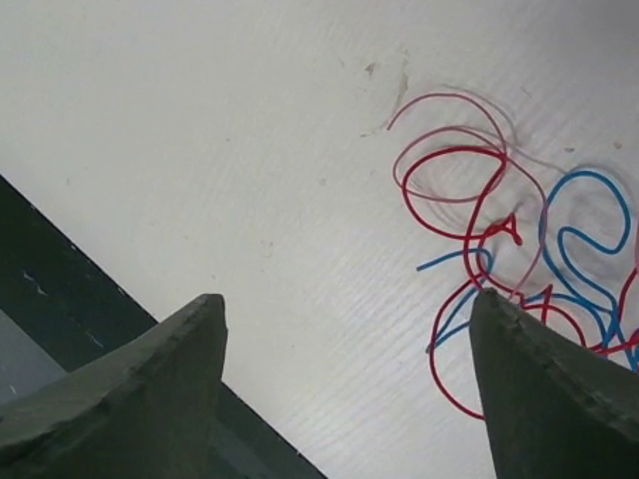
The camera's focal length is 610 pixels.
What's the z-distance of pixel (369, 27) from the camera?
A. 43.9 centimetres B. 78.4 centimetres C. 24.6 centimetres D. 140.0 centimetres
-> C
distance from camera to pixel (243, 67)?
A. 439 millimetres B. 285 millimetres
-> B
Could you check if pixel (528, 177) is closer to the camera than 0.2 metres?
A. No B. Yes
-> A
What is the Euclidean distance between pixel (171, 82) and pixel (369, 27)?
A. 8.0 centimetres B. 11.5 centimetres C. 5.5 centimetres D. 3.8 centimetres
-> B
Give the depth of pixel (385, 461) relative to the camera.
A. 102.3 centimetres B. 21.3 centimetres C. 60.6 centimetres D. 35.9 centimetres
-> D
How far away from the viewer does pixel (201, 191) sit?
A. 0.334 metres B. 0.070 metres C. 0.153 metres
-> A
